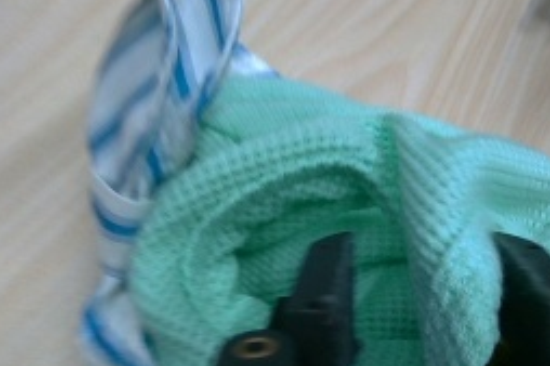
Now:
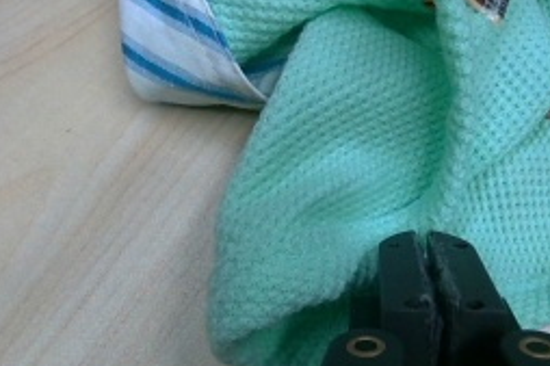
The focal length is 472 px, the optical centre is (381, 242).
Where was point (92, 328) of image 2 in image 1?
out of view
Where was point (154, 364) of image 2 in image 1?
out of view
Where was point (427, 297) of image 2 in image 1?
on the gripper
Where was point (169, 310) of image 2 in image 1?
out of view
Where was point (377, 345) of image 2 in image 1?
on the gripper
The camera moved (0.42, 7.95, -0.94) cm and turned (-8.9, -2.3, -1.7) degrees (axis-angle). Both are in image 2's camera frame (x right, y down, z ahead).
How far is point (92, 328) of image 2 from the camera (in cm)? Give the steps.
Same point in image 1: out of view, so can't triangulate
Depth ≈ 10.4 cm
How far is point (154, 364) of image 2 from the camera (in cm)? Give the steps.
Same point in image 1: out of view, so can't triangulate
Depth ≈ 10.4 cm
